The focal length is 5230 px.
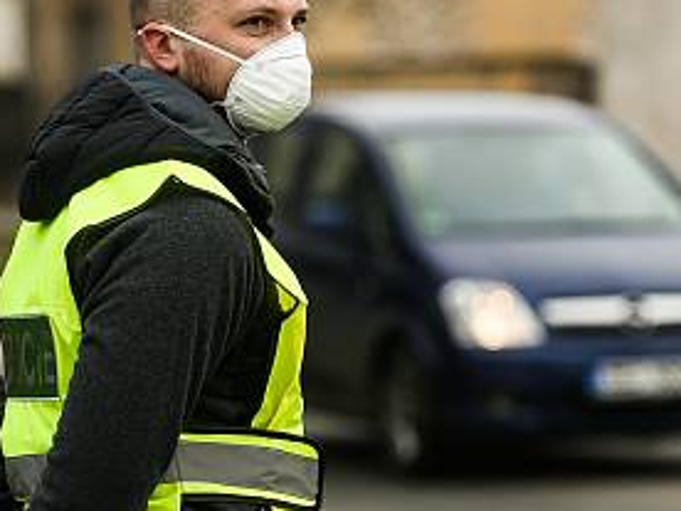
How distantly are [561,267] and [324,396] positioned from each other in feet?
6.67

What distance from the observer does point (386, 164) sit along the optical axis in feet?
80.9

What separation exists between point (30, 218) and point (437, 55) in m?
60.8

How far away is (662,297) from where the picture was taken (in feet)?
75.6

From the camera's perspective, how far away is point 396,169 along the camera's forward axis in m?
24.6

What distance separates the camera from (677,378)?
22.9m

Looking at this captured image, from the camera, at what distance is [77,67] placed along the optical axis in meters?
76.4

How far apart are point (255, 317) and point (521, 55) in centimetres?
6180

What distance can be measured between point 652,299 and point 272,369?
55.0 ft

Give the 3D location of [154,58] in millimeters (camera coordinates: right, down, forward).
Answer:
(-229, -243, 6425)

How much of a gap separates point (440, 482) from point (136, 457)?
56.4ft

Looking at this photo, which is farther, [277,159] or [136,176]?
[277,159]

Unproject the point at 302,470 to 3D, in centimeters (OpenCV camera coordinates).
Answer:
(-5, 26, 638)

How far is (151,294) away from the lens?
5956 mm

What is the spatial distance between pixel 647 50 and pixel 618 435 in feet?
103

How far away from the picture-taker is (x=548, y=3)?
223 ft

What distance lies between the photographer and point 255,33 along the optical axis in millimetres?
6363

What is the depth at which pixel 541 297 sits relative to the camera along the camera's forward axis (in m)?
22.9

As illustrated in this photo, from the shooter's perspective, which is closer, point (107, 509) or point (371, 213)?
point (107, 509)

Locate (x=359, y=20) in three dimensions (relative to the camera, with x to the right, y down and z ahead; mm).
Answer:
(233, -2952, 65860)

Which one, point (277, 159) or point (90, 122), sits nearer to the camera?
point (90, 122)
